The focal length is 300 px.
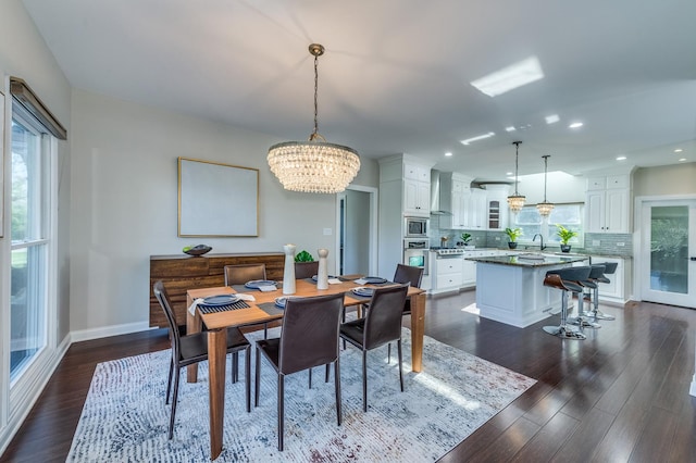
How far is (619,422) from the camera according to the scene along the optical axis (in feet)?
6.59

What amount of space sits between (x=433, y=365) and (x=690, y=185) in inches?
240

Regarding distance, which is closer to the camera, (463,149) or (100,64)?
(100,64)

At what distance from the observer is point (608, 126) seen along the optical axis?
3.68 metres

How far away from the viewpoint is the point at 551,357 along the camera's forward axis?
3.04 metres

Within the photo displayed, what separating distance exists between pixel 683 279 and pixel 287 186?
7127 mm

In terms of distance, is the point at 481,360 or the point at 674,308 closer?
the point at 481,360

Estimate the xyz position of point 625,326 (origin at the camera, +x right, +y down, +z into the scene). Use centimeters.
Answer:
(378, 130, 409)

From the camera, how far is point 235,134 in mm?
4086

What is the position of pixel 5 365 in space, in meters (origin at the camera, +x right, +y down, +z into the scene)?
(-2.00, 0.78, 1.76)

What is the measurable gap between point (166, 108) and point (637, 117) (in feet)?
17.7

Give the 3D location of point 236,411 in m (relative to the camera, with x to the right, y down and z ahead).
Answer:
(-0.76, 1.23, 2.05)

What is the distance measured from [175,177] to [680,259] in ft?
27.2

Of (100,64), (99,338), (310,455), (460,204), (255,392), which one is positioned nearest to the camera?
(310,455)

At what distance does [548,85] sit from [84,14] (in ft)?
11.9

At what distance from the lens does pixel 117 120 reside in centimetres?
331

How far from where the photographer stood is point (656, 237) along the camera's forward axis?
5.60 m

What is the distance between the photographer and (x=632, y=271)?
575cm

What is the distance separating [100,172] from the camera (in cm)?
323

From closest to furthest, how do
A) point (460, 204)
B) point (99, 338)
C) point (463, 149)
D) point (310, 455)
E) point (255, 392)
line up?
point (310, 455) → point (255, 392) → point (99, 338) → point (463, 149) → point (460, 204)

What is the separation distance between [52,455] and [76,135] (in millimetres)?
2918

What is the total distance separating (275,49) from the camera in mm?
2312

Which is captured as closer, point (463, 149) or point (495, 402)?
point (495, 402)
